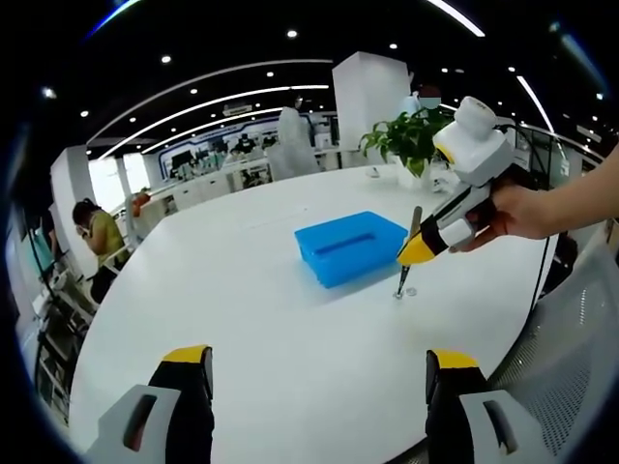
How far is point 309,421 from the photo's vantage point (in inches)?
5.61

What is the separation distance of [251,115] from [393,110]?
3755 mm

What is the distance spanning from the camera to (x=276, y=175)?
1.601 m

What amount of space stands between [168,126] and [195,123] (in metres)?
0.815

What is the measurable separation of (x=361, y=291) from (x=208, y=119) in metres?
6.061

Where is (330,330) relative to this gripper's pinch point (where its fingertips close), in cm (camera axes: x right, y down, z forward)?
(0.8, 4.0, 12.5)

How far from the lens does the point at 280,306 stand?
28.3 cm

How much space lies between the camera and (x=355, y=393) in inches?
6.48

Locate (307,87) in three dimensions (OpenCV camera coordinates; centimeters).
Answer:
(-32.7, -387.7, 368.7)

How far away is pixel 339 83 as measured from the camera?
2.649 metres

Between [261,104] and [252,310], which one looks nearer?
[252,310]

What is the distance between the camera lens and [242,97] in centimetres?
390.8

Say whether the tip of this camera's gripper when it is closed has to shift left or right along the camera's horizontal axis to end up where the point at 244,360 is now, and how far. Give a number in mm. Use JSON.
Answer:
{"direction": "left", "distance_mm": 96}

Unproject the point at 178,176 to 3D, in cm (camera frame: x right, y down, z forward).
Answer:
(-375.9, -196.5, 415.9)

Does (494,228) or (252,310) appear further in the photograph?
(252,310)

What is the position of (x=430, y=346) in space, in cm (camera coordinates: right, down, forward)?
(12.8, 11.2, 19.4)

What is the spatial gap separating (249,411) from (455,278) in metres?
0.343

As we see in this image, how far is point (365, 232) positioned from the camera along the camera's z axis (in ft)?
1.376

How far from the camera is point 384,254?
0.321 m

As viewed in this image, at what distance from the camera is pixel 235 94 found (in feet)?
10.697

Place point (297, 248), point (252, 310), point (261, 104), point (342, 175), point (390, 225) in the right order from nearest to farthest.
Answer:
point (252, 310) < point (390, 225) < point (297, 248) < point (342, 175) < point (261, 104)

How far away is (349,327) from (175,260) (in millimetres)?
475

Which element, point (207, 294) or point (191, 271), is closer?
point (207, 294)

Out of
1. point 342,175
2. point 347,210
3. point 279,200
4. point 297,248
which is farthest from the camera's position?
point 342,175

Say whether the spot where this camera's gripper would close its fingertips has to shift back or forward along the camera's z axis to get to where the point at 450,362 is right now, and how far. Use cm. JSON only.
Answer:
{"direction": "back", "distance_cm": 4.2}

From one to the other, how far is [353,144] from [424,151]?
2838 mm

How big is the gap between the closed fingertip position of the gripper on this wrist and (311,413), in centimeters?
10.5
